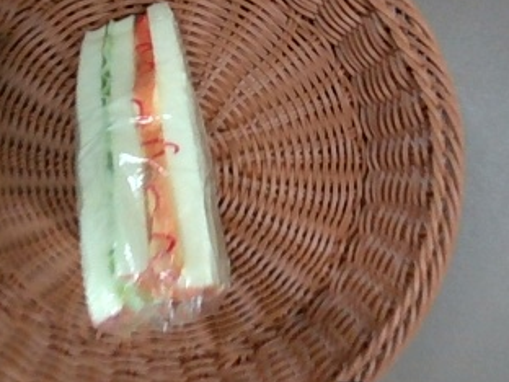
Q: the sandwich broader than 40 mm
(Y/N)
A: Y
Q: What does the sandwich measure lengthwise? (in millimeters)
A: 146 mm
Q: please estimate depth for the sandwich
(in millimeters)
A: 256 mm
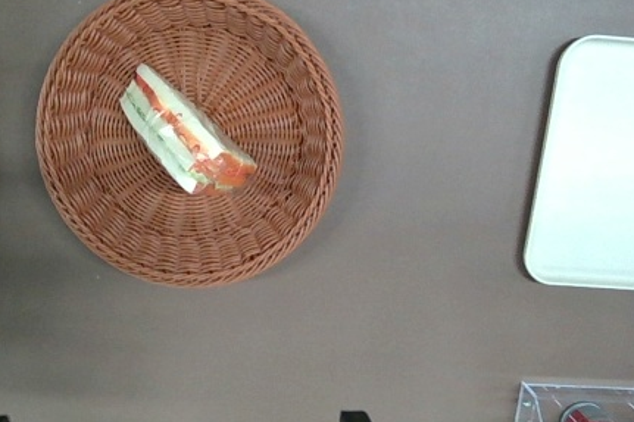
Q: please estimate depth for the round reddish-brown wicker basket
(in millimeters)
A: 581 mm
